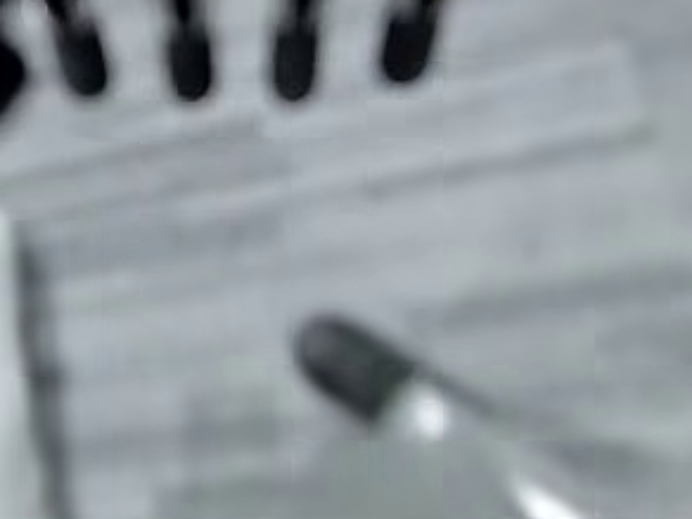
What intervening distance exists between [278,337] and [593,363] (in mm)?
233

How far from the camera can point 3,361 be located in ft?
1.926

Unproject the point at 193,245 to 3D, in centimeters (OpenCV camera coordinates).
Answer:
(-13.1, -1.2, 62.7)

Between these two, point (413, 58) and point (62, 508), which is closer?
point (413, 58)

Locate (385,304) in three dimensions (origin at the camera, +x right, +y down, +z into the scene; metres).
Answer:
(0.029, 0.034, 0.593)

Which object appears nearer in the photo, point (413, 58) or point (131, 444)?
point (413, 58)

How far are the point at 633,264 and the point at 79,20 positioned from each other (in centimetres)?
51.4

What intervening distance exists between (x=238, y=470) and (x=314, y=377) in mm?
100

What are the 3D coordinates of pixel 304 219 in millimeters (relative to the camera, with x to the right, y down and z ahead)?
(-35, -33, 613)

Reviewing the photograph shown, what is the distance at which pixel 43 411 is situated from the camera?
2.025 feet

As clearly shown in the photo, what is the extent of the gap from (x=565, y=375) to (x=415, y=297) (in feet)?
0.388

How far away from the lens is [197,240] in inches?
24.68

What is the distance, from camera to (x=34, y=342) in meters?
0.634

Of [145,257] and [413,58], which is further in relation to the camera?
[145,257]

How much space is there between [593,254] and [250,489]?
315 mm

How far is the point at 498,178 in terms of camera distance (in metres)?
0.593

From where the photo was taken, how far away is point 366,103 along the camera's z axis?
0.618 metres

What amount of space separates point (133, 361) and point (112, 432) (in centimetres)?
6.0

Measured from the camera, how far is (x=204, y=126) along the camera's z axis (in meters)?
0.647

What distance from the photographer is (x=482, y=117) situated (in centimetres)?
60.1

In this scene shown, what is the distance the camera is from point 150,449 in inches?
23.96
